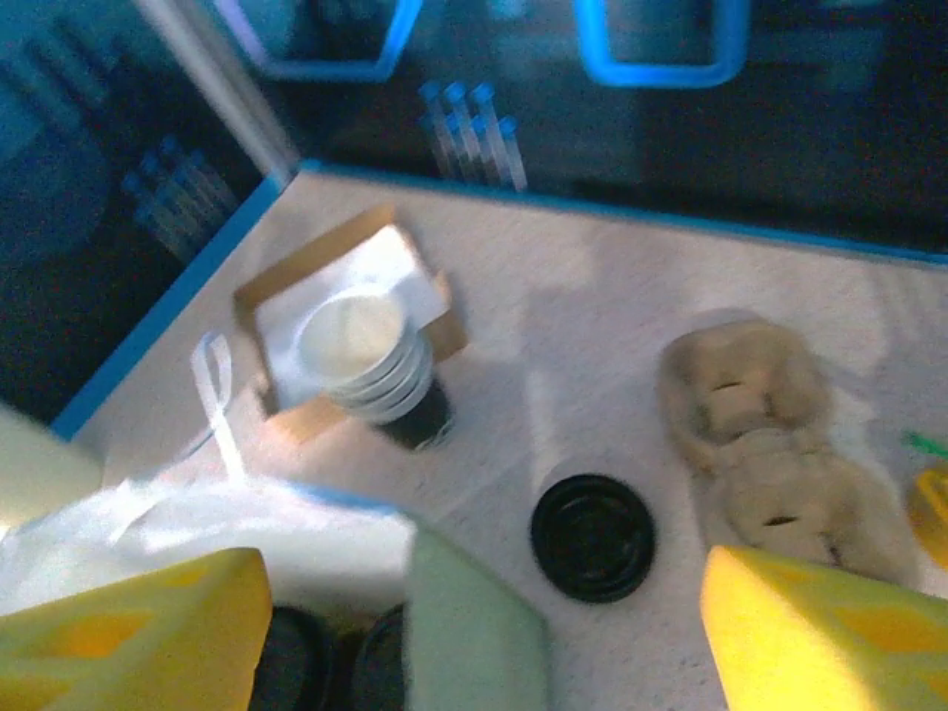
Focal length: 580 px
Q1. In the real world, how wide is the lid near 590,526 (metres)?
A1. Approximately 0.087 m.

